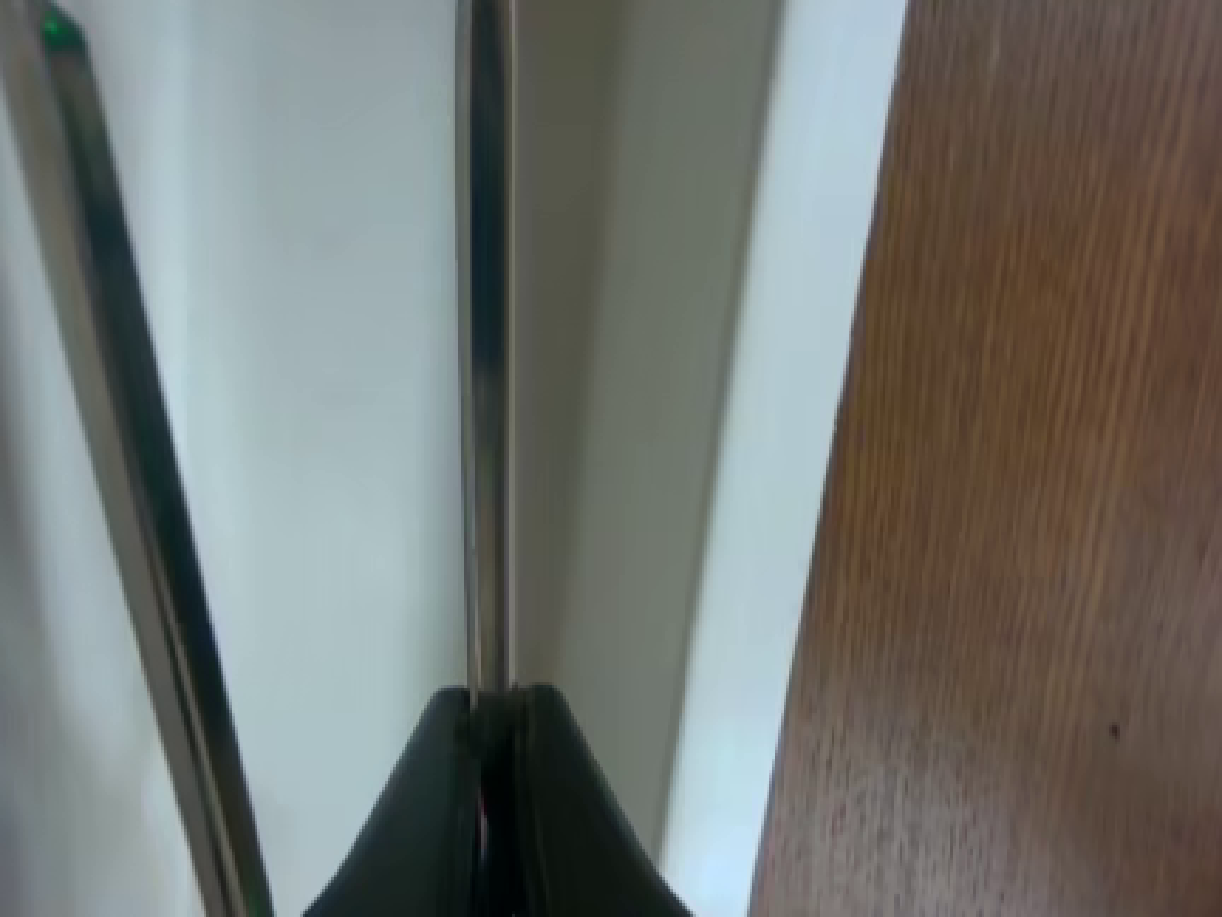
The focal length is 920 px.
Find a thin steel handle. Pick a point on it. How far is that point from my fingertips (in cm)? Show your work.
Where the fingertips would meet: at (497, 734), depth: about 9.5 cm
Thin steel handle: at (41, 49), depth: about 14.2 cm
Ahead = object depth - fingertip depth = 14.2 - 9.5 = 4.7 cm
Right of the fingertips: about -7.1 cm
Down from the fingertips: about -9.0 cm
Distance = sqrt(ahead^2 + right^2 + down^2) = sqrt(4.7^2 + (-7.1)^2 + (-9.0)^2) = 12.4 cm
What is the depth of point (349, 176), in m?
0.154
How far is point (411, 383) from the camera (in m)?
0.164
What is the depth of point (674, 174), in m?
0.146
